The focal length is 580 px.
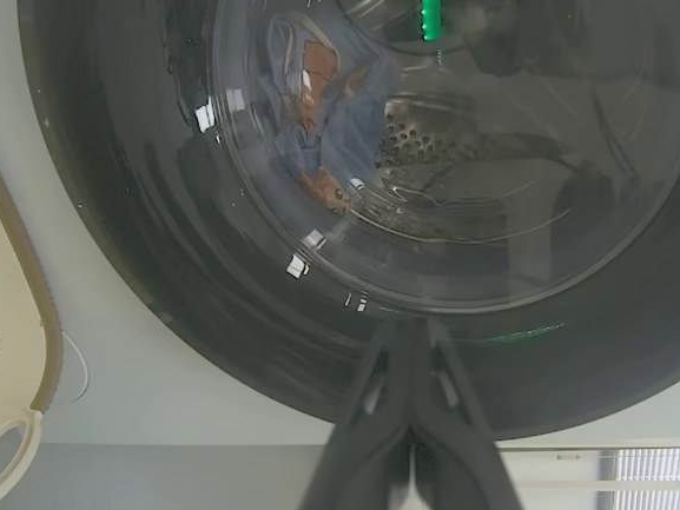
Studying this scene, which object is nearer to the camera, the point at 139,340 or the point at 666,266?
the point at 666,266

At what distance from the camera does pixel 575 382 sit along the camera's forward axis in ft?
1.22

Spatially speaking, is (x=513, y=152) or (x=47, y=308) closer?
(x=513, y=152)

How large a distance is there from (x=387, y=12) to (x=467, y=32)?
5.0 centimetres

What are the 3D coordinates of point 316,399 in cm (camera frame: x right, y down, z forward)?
(-1.5, 10.6, 41.9)

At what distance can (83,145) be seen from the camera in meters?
0.36

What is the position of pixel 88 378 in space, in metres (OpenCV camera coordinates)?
(-0.213, 0.108, 0.527)

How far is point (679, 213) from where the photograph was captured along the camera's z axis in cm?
32.6

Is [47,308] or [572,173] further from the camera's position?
[47,308]

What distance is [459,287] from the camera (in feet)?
1.29

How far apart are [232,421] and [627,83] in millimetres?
413

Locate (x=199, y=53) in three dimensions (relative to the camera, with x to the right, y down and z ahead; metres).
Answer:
(-0.080, -0.118, 0.355)

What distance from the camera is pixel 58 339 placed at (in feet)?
1.58

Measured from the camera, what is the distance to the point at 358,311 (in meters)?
0.41

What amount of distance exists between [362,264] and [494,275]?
0.09 meters

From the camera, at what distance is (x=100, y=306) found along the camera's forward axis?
48.5cm

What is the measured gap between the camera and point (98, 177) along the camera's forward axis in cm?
37.3

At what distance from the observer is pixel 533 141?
1.157 ft

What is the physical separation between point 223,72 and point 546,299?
0.25 m

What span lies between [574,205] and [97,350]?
1.314 feet

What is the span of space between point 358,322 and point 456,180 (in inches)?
4.71
